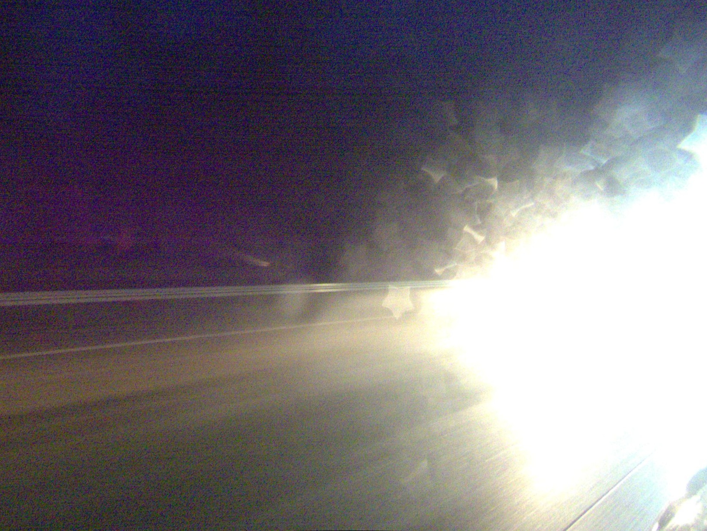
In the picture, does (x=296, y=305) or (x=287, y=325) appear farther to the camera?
(x=296, y=305)

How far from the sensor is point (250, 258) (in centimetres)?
2541

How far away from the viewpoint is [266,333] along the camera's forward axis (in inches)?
366

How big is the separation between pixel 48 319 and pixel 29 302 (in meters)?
0.58

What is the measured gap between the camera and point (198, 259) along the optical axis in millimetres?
25321

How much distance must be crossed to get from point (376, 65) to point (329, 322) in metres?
10.0

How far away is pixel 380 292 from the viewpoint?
21292 millimetres

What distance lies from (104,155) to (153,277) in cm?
1298

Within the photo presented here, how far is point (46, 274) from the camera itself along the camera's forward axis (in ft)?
49.7

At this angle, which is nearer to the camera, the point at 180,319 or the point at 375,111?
the point at 375,111

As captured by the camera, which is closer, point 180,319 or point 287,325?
point 287,325

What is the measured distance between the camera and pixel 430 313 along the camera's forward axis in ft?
43.3

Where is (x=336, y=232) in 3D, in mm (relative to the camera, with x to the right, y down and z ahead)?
(-1583, -2875, 39637)

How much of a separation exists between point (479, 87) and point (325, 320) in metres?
10.5

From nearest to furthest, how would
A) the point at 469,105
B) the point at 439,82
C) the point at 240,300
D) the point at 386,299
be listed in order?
the point at 469,105 < the point at 439,82 < the point at 240,300 < the point at 386,299

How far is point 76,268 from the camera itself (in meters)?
15.7

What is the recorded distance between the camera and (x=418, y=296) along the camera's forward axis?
1904 centimetres

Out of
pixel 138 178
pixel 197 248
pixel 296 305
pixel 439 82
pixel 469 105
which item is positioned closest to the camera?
pixel 469 105

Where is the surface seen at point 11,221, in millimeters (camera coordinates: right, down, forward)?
(-14020, -1757, 17839)

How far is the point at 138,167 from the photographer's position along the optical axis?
87.5ft

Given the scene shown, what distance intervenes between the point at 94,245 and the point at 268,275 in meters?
10.8

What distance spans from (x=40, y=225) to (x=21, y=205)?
1025 millimetres

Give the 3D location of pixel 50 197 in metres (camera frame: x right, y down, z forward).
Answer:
(-12.69, -2.73, 18.19)
